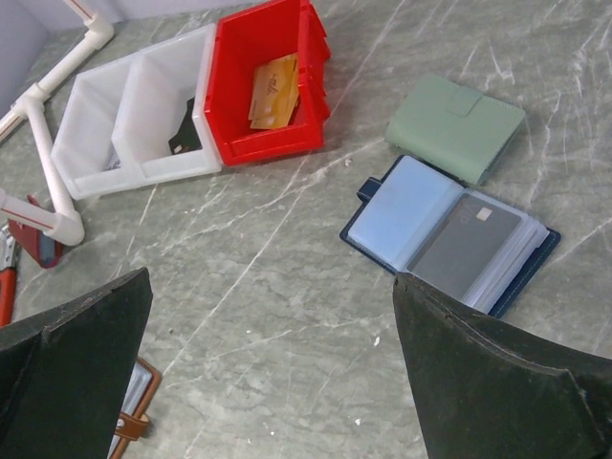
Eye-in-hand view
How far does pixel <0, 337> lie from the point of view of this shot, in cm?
Close to 8.3 centimeters.

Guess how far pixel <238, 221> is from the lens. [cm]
Close to 47.2 centimeters.

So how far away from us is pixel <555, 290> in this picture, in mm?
About 330 millimeters from the camera.

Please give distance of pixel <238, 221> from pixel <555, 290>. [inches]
approx 12.2 inches

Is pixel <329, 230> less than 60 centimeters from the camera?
yep

